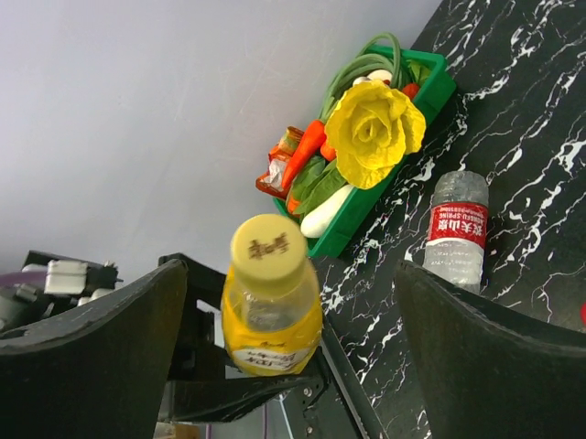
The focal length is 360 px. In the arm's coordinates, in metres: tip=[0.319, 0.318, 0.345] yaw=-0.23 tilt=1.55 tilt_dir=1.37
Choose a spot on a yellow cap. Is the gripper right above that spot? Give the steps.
Yellow cap: at (269, 244)
Spot straight below the gripper: (292, 270)
Offset right in the picture: about 0.005 m, ignoring height (the point only appears left of the landing spot because of the viewpoint)
Offset up in the picture: about 0.004 m
Picture right, in the arm's axes = (cos(yaw), sin(yaw)) = (cos(-0.23), sin(-0.23)) = (0.974, -0.228)
Picture up, in the arm's axes = (-sin(yaw), cos(yaw)) = (0.228, 0.974)
Move = offset right * picture right + offset up * picture up = 0.005 * (0.974, -0.228) + 0.004 * (0.228, 0.974) = (0.006, 0.003) m
Target = tip + move = (0.319, 0.318) + (0.006, 0.003) = (0.325, 0.321) m
Distance to move = sqrt(0.006^2 + 0.003^2) = 0.007 m
Lined up (within 0.02 m)? 0.007 < 0.02, so yes
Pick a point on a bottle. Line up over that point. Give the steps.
Bottle: at (454, 249)
Spot straight below the gripper: (292, 270)
Offset right in the picture: about -0.050 m, ignoring height (the point only appears right of the landing spot because of the viewpoint)
Offset up in the picture: about 0.149 m
Picture right, in the arm's axes = (cos(yaw), sin(yaw)) = (cos(-0.23), sin(-0.23)) = (0.974, -0.228)
Picture up, in the arm's axes = (-sin(yaw), cos(yaw)) = (0.228, 0.974)
Move = offset right * picture right + offset up * picture up = -0.050 * (0.974, -0.228) + 0.149 * (0.228, 0.974) = (-0.015, 0.157) m
Target = tip + move = (0.319, 0.318) + (-0.015, 0.157) = (0.304, 0.475) m
Distance to move = sqrt((-0.015)^2 + 0.157^2) = 0.158 m
Lined up before moving (within 0.02 m)? 0.158 >= 0.02, so no
